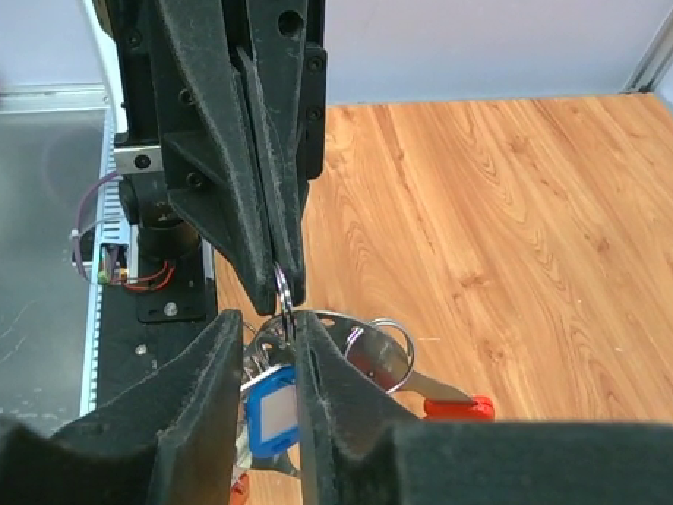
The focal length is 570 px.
Report the depth value at the surface at (461, 57). Answer in cm. Format: JSON Answer: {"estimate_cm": 87.8}
Which is at less depth: the surface at (663, 144) or the surface at (236, 136)? Format: JSON Answer: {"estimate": "surface at (236, 136)"}
Tell me how far into the scene the surface at (525, 19) sits, measured from the camera. Answer in cm. Format: JSON Answer: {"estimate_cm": 85.0}
Between the surface at (648, 46) and the surface at (245, 324), what's the distance (cm)? Format: JSON Answer: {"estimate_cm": 80.0}
Tell me the distance from the viewpoint to the surface at (648, 46). Answer in cm. Format: JSON Answer: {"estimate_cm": 93.6}
